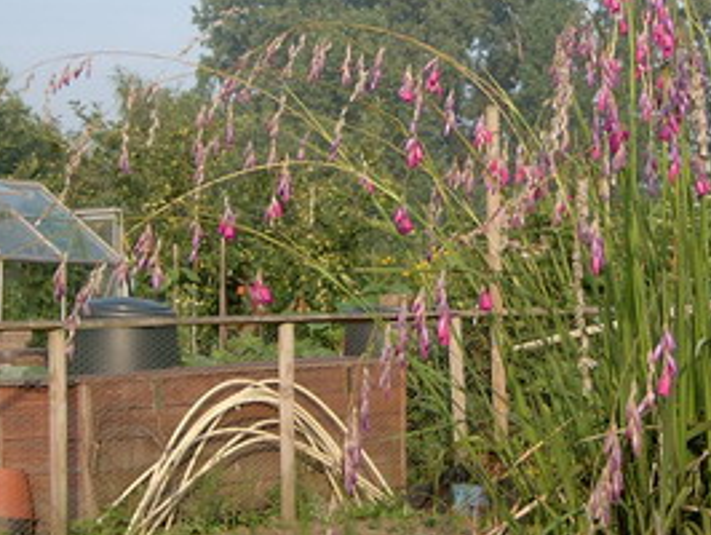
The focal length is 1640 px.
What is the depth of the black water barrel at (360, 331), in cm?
831.6
